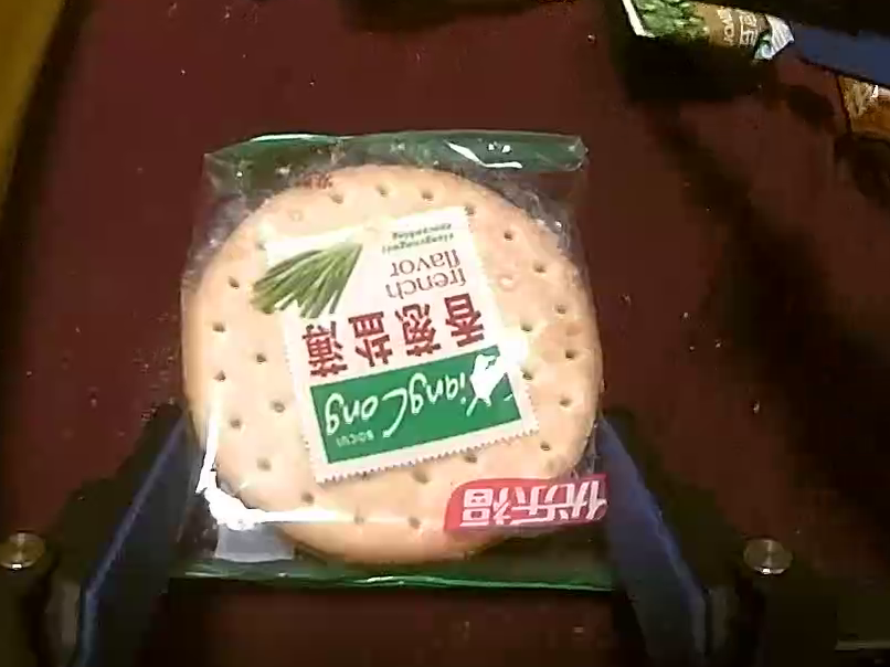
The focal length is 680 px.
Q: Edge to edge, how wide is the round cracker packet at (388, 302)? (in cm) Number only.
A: 6.9
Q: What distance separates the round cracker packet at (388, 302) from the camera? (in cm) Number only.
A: 10.7
